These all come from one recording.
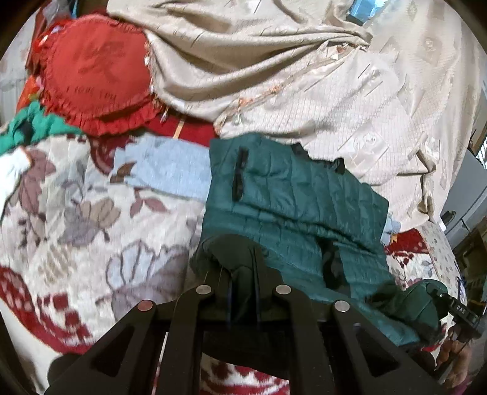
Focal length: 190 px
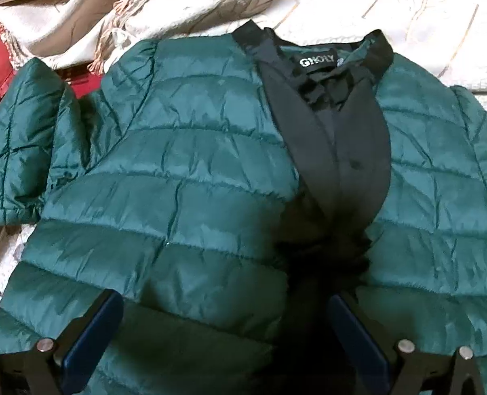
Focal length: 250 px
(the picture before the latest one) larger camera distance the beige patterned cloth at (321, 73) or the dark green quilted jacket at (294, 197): the beige patterned cloth
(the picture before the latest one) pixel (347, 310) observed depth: 5.9 cm
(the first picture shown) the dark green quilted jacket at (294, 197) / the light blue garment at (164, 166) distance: 25.4 cm
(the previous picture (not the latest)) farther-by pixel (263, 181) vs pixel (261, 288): 25.8 cm
